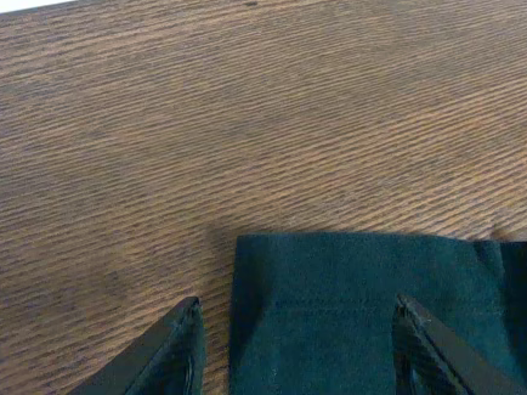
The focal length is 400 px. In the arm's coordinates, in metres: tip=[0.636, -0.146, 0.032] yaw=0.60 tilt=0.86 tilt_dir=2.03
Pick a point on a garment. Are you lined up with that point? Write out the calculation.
Garment: pixel (509, 292)
Going straight down, the gripper lands at: (280, 322)
Gap right in the image ≈ 0.083 m
Gap up in the image ≈ 0.011 m
Image right, in the arm's axes = (cos(yaw), sin(yaw)) = (cos(0.60), sin(0.60)) = (0.825, 0.565)
Image up, in the arm's axes = (-sin(yaw), cos(yaw)) = (-0.565, 0.825)
Move = gap right · image right + gap up · image up = 0.083 · (0.825, 0.565) + 0.011 · (-0.565, 0.825) = (0.062, 0.056) m
New position = tip + move = (0.636, -0.146) + (0.062, 0.056) = (0.698, -0.090) m
Distance to move = √(0.062² + 0.056²) = 0.084 m
Lined up (within 0.02 m)? 0.084 ≥ 0.02, so no
